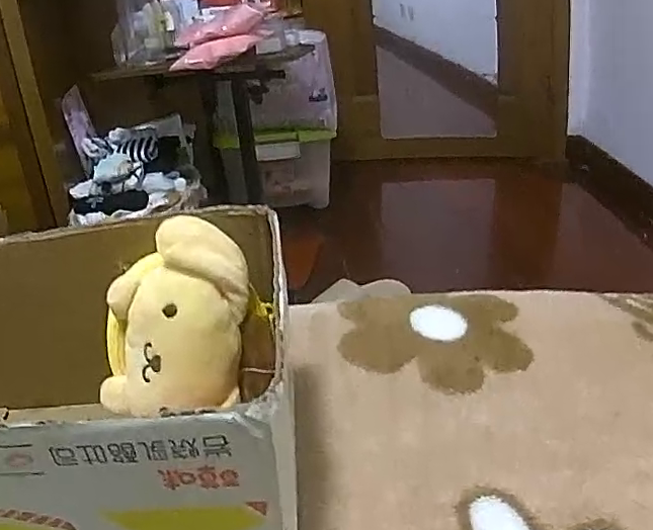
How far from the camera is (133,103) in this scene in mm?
1456

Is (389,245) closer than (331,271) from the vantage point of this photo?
No

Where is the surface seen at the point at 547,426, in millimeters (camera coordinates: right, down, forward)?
(118, 77, 306)

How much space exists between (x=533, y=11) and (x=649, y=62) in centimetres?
42.0

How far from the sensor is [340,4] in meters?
1.75

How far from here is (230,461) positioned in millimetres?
178

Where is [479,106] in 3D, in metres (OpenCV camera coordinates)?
(0.520, -0.539, 2.008)

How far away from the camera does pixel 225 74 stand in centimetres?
116.7

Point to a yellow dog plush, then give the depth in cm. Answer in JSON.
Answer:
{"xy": [173, 338], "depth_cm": 26.8}

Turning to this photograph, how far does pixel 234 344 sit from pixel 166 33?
3.549 feet

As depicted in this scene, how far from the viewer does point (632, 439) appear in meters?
0.29

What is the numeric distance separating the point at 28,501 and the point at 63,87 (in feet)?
4.33

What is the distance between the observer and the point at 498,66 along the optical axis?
1.90 m

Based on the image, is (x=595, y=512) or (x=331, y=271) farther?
(x=331, y=271)

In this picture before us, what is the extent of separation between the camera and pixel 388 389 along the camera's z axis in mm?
336

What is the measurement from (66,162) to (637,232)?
1.51m

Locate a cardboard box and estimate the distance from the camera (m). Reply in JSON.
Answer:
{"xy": [36, 508], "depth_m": 0.182}

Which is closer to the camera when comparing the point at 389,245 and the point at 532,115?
the point at 389,245

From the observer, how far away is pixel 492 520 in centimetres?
25.5
